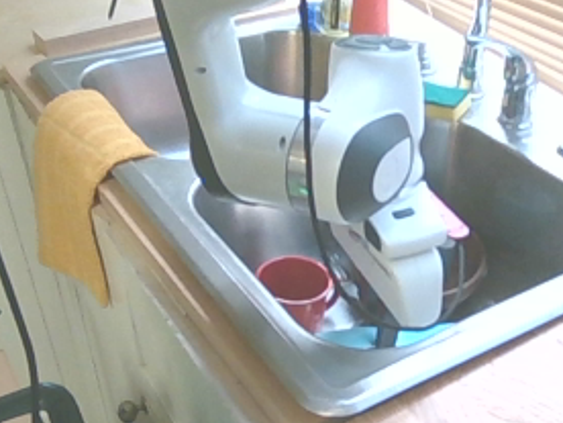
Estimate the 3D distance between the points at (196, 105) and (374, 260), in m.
0.240
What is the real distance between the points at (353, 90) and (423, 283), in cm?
18.8
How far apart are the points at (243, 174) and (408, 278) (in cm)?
17.7
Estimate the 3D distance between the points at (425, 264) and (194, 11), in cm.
30.6
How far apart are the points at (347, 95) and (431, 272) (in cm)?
18.4
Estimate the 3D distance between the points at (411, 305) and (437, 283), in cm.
3.2
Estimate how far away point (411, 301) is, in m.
0.742
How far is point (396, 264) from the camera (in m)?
0.731
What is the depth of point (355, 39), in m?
0.683
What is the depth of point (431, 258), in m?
0.740
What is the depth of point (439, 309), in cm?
76.0
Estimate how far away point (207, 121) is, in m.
0.665
